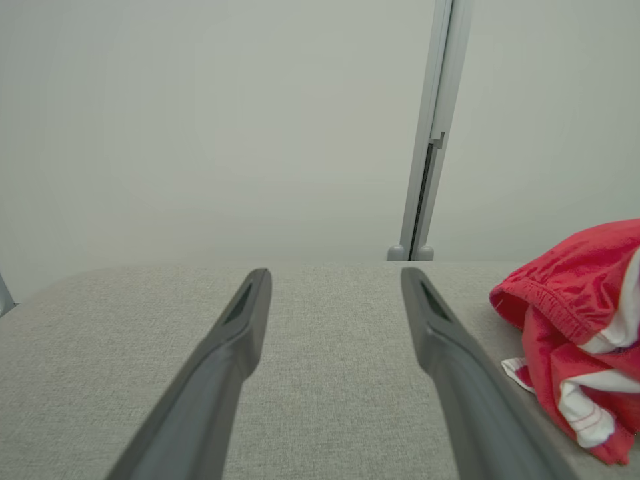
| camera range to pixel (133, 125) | 25.5 in |
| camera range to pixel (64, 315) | 13.2 in |
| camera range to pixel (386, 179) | 27.7 in |
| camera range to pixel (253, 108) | 25.2 in |
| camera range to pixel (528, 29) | 23.1 in |
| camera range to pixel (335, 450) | 7.7 in |
